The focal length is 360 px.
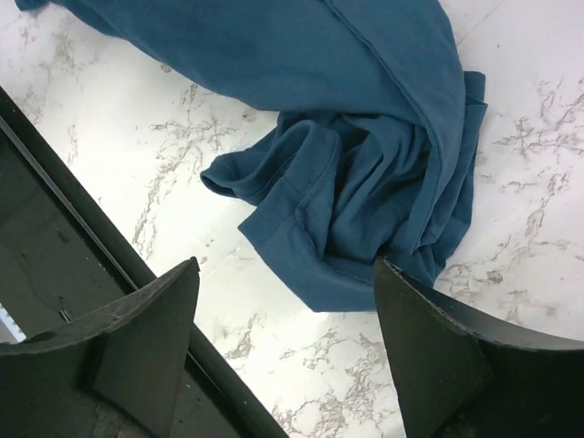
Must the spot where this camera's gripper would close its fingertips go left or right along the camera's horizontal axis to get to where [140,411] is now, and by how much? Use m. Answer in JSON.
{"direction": "left", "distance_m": 0.036}

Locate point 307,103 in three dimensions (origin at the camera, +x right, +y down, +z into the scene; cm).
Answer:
(1.3, -8.7, 26.8)

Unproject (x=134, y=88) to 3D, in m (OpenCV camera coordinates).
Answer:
(-0.147, -0.124, 0.335)

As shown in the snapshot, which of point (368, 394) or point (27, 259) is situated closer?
point (368, 394)

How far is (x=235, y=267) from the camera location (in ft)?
1.06

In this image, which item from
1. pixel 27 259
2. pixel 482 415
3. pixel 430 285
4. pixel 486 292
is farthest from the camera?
pixel 27 259

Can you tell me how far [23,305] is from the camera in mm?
358

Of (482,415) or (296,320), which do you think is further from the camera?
(296,320)

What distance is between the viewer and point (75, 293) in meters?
0.35

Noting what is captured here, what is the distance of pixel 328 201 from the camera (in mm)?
247

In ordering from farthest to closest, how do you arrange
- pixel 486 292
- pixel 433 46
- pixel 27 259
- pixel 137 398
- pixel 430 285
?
pixel 27 259 > pixel 486 292 > pixel 430 285 > pixel 433 46 > pixel 137 398

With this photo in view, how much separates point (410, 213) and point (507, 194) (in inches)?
3.79

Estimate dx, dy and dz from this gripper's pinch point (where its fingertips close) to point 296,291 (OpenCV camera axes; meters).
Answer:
(0.006, 0.030, 0.101)

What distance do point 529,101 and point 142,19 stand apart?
0.32 metres

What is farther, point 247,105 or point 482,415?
point 247,105

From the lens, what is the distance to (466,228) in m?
0.28

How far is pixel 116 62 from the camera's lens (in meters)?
0.34

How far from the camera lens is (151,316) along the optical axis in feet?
0.32

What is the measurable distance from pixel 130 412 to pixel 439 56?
25.6 cm

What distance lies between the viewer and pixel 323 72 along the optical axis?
25.5 centimetres

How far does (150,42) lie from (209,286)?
8.48 inches

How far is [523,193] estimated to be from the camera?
0.28 metres

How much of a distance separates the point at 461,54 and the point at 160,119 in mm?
266

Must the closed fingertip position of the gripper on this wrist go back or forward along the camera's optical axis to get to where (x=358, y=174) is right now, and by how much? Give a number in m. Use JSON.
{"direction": "forward", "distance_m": 0.102}

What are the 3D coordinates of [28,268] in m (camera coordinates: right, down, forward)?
(-0.264, 0.049, 0.356)

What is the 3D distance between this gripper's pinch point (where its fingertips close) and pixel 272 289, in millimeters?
176

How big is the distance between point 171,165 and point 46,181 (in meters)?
0.14
